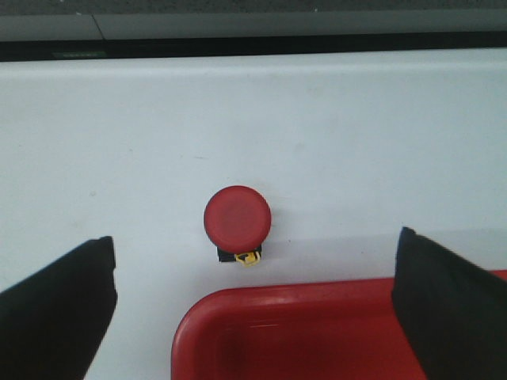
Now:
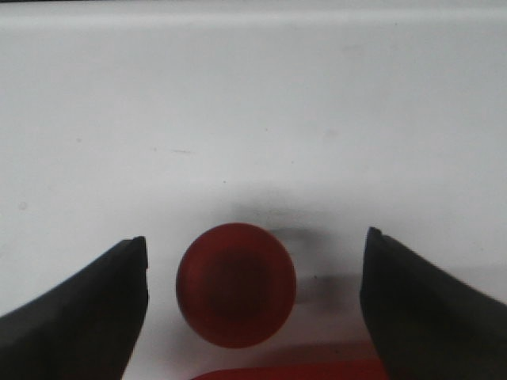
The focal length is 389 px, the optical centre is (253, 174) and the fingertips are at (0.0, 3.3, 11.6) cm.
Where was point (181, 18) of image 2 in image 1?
[200, 71]
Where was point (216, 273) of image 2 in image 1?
[227, 208]
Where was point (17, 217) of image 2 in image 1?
[88, 201]
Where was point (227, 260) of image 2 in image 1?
[232, 202]
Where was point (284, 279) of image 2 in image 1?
[264, 213]
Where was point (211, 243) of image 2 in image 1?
[222, 194]
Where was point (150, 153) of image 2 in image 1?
[179, 159]
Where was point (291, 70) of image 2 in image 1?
[273, 105]
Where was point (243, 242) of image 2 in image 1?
[241, 194]
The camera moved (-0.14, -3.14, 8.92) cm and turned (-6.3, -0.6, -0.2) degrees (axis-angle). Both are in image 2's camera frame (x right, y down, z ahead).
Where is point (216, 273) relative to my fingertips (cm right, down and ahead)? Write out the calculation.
Same point in image 1: (227, 208)
Lens distortion: small
With the camera's turn undone = (227, 208) rotated by (6.3, 0.6, 0.2) degrees = (231, 165)
Parallax in y = 165 - 273 = -108 px
Pixels from centre = 165 - 174 = -9 px
Depth = (focal length * move down - pixels from centre * move ahead) / parallax = (389 * (-3.14) - (-9) * 8.92) / (-108) = (-1221.46 - (-80.28)) / (-108) = -1141.18 / (-108) = 10.6 cm
Right of the camera = (x - centre x) * depth / focal length = (216 - 253) * 10.6 / 389 = -1.0 cm
Down from the camera = (y - centre y) * depth / focal length = (273 - 174) * 10.6 / 389 = 2.7 cm
From the fingertips = (right, down, depth) - fingertips = (-1.0, 2.7, 10.6) - (0.0, 3.3, 11.6) = (-1.0, -0.6, -1.0) cm
Would the fingertips close on that exact spot? yes
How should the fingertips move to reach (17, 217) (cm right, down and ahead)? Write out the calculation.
Same point in image 1: (88, 201)
Lens distortion: small
With the camera's turn undone = (88, 201) rotated by (6.3, 0.6, 0.2) degrees = (93, 158)
Parallax in x = 93 - 17 = 76 px
Pixels from centre = 93 - 253 = -160 px
Depth = (focal length * move right - pixels from centre * move ahead) / parallax = (389 * (-0.14) - (-160) * 8.92) / 76 = (-54.46 - (-1427.2)) / 76 = 1372.74 / 76 = 18.1 cm
Right of the camera = (x - centre x) * depth / focal length = (17 - 253) * 18.1 / 389 = -11.0 cm
Down from the camera = (y - centre y) * depth / focal length = (217 - 174) * 18.1 / 389 = 2.0 cm
From the fingertips = (right, down, depth) - fingertips = (-11.0, 2.0, 18.1) - (0.0, 3.3, 11.6) = (-11.0, -1.3, 6.5) cm
Would the fingertips close on that exact spot? no
